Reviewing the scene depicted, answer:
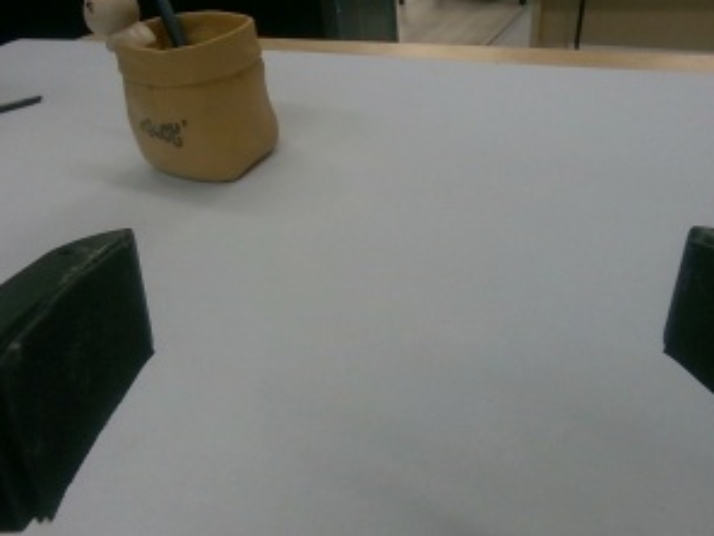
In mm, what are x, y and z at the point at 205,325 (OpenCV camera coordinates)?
(-61, 23, 212)

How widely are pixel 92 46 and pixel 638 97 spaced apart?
1.844 ft

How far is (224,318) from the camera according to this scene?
0.701 ft

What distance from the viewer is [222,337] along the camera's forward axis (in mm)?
206

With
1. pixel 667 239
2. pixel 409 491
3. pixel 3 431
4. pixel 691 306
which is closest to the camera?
pixel 3 431

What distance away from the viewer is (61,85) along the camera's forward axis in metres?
0.49

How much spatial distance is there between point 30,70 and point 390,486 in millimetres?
582

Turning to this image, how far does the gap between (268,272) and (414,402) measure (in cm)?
9.5

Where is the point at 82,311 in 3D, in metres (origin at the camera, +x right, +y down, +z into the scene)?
(-0.037, 0.006, 0.071)

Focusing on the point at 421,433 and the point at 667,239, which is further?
the point at 667,239

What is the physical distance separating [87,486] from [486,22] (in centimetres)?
311.6

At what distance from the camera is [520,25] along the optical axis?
107.26 inches

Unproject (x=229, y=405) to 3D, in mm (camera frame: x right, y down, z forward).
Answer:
(-43, 47, 180)

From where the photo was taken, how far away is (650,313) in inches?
7.29

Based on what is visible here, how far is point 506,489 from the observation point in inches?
5.65

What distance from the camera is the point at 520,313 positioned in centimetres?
19.4

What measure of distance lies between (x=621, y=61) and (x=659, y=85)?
0.10 meters

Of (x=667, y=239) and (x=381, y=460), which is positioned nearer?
(x=381, y=460)

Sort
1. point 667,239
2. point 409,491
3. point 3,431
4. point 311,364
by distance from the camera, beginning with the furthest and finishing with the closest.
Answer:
point 667,239
point 311,364
point 409,491
point 3,431

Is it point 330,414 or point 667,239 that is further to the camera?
point 667,239

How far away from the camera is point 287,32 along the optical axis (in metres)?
1.53

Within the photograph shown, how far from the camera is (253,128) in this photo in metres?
0.30

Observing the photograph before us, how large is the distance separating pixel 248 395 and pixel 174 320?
56mm
